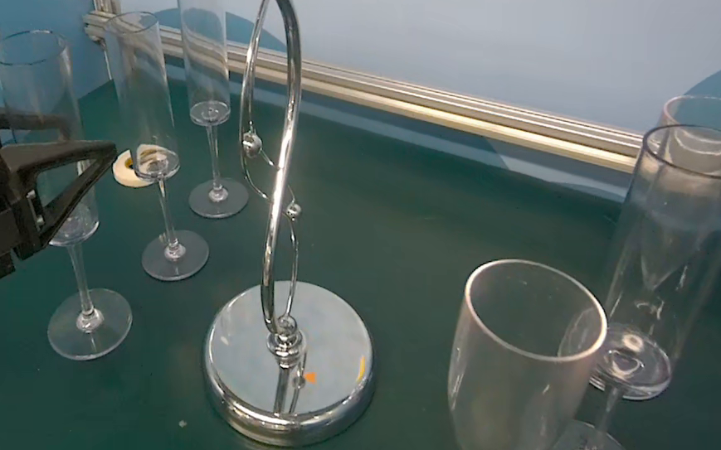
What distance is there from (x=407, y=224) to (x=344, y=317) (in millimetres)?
165

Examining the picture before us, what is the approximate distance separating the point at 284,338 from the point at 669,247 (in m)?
0.263

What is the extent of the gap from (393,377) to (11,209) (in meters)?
0.326

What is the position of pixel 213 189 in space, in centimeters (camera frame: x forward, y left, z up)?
(64.6, 17.7, 4.2)

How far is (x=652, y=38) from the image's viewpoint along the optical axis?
60.3cm

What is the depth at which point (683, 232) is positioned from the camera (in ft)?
1.049

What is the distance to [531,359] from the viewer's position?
0.246m

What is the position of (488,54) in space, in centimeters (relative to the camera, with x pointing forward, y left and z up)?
(67.1, -13.6, 18.4)

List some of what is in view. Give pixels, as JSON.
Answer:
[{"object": "wine glass rack", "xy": [287, 384]}]

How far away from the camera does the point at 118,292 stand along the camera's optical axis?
52.5 cm

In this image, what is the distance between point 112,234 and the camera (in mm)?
586

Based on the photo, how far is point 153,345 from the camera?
485mm

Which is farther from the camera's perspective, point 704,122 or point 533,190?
point 533,190

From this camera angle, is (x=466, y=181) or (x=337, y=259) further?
(x=466, y=181)

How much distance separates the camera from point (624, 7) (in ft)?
1.954

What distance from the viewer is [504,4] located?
2.082 feet

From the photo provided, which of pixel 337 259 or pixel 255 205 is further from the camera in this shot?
pixel 255 205

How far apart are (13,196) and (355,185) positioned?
0.440 metres
